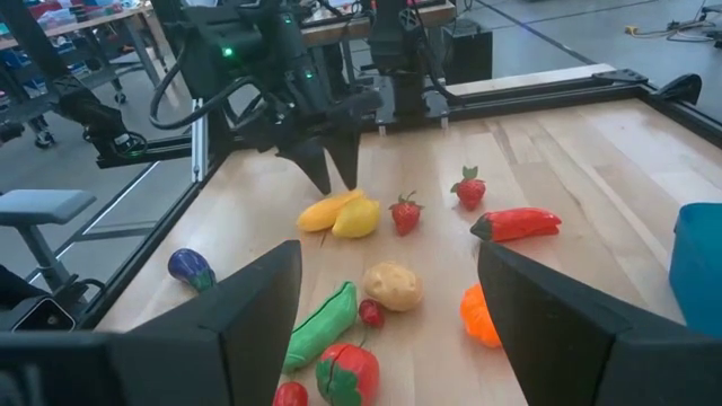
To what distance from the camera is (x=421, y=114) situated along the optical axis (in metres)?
0.634

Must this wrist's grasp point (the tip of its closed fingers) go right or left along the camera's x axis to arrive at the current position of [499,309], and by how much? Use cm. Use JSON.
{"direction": "right", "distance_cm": 2.5}

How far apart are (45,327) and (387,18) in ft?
1.840

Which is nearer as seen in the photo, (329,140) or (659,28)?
(329,140)

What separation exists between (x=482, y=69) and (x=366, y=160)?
2253mm

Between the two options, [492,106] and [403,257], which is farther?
[492,106]

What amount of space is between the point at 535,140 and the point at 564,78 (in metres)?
0.248

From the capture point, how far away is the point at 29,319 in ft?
1.079

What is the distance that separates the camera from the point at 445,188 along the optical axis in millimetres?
477

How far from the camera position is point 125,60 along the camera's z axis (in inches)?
172.45

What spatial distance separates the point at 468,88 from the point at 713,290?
573 millimetres

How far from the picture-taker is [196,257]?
399 mm

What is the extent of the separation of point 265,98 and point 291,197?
0.603 feet

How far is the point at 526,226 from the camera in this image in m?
0.364

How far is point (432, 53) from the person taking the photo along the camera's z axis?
0.597m

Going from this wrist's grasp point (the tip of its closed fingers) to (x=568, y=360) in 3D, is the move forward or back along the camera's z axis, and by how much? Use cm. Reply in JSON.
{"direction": "back", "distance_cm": 4.2}

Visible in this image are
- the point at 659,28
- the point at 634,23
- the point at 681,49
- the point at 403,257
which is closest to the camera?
the point at 403,257

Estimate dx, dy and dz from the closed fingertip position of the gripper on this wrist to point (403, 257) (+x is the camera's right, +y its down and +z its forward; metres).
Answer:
(0.035, 0.042, 0.277)

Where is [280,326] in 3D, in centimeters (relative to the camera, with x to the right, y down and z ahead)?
(-1.8, 2.9, 8.4)

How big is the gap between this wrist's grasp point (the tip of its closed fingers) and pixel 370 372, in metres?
0.179

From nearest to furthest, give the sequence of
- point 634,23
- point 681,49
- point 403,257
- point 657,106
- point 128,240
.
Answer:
point 403,257 < point 657,106 < point 128,240 < point 681,49 < point 634,23

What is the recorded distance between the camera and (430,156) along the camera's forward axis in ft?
1.822

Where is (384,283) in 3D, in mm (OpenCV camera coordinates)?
(21, 72, 316)

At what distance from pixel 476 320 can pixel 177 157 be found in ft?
2.183

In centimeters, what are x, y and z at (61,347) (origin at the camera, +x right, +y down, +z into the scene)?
(-2.9, 1.4, 3.5)

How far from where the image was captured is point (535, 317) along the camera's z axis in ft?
0.252

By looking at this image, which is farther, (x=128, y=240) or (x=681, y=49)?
(x=681, y=49)
